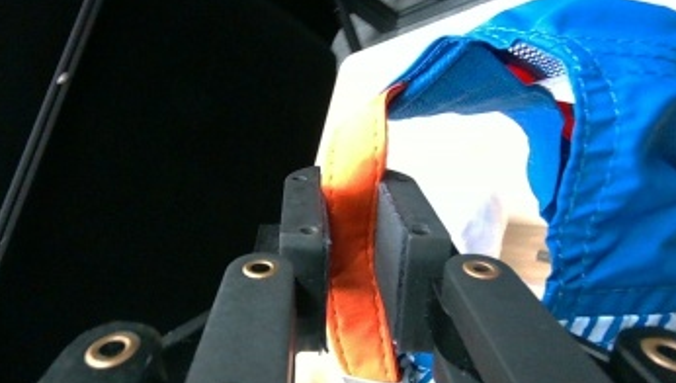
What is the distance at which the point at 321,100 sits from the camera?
1.700 m

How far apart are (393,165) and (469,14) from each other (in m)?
0.222

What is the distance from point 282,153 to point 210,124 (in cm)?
30.7

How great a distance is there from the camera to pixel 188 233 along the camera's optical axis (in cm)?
131.5

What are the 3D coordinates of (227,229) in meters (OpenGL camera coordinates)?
(-0.373, -0.128, -1.410)

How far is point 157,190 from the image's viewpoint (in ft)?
4.071

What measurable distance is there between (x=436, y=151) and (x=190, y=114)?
98.2 cm

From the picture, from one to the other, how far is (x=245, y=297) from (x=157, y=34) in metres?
1.361

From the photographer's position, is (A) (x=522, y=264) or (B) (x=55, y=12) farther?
(B) (x=55, y=12)

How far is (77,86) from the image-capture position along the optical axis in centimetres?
107.3

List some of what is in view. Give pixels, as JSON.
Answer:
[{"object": "blue cap", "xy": [618, 167]}]

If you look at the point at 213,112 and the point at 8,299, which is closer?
the point at 8,299

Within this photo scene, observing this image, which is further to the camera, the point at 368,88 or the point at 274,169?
the point at 274,169

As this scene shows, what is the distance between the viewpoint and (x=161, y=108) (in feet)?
4.060

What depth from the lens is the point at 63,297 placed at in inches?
42.41

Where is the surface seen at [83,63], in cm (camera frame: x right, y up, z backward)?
(-68.6, 34.4, -108.0)

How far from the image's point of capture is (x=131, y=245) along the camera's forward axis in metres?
1.193

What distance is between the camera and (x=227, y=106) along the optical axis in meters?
1.398
